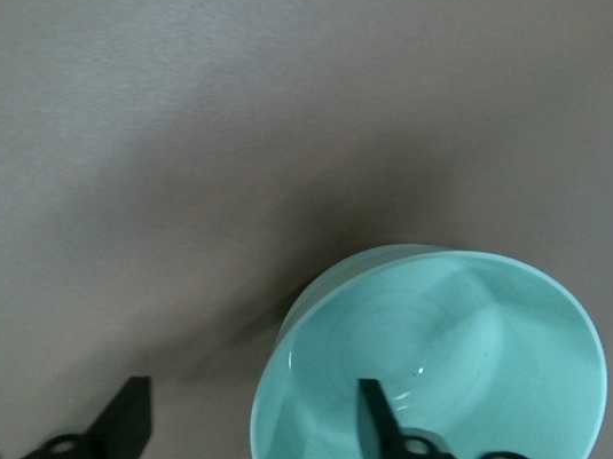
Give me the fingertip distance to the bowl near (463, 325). 91 mm
